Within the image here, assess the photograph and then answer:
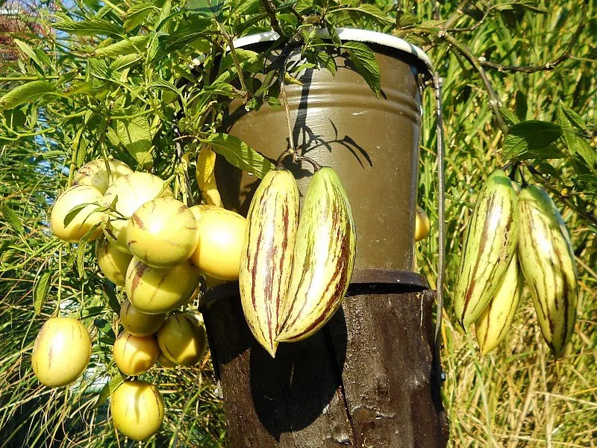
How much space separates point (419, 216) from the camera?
3.32 ft

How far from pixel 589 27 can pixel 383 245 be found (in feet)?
4.36

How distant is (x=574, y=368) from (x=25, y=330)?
1.78 metres

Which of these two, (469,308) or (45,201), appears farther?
(45,201)

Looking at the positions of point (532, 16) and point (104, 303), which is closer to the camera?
point (104, 303)

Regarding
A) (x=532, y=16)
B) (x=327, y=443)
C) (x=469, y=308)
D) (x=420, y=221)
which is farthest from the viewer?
(x=532, y=16)

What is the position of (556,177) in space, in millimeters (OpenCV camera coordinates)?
(276, -50, 647)

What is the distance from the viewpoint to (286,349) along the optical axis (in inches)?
28.6

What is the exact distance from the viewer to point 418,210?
3.40ft

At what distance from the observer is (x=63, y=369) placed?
2.48 feet

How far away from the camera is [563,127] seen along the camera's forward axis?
561 mm

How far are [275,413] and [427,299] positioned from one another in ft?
0.83

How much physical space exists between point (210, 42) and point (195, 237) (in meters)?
0.27

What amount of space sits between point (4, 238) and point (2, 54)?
2.31 ft

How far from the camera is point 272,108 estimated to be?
2.49 feet

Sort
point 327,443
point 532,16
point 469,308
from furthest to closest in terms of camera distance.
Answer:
point 532,16, point 327,443, point 469,308

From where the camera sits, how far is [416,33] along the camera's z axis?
0.99 meters

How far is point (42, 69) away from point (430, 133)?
114cm

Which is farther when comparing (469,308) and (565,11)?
(565,11)

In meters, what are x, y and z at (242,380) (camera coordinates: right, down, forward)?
(-0.07, 0.20, 0.77)

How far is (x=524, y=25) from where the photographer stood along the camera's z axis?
1.82 meters

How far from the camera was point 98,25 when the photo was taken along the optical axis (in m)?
0.70

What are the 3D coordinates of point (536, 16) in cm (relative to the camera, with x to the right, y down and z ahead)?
(70, -61, 178)
